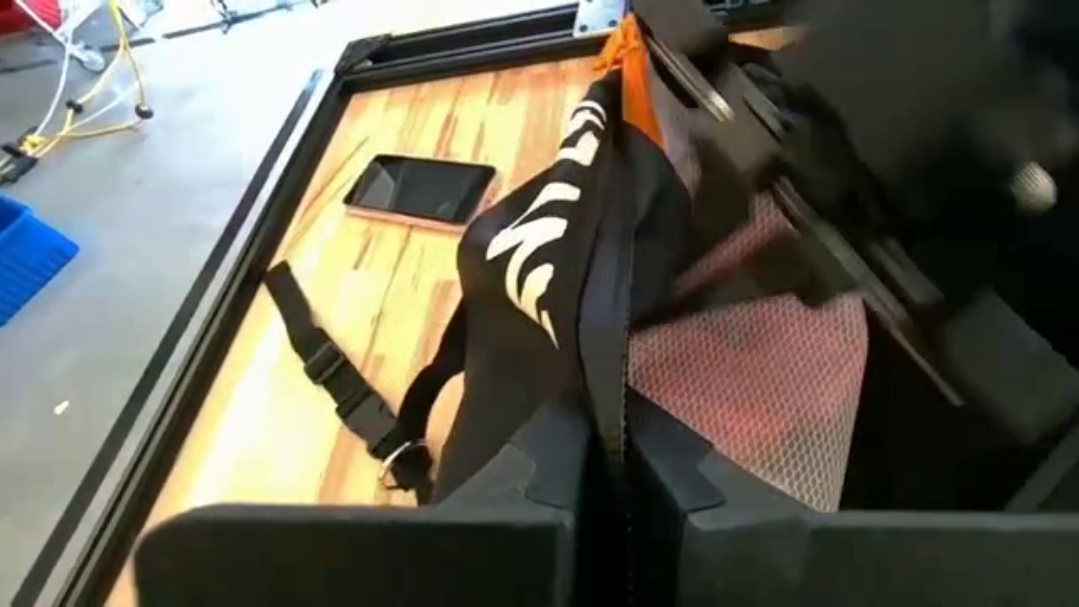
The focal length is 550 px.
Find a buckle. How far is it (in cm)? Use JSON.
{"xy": [324, 363], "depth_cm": 44.8}
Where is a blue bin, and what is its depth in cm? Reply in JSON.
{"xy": [39, 252], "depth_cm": 213.0}
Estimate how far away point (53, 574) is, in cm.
40.5
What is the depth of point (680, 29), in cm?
19.9
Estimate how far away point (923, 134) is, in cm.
13.7
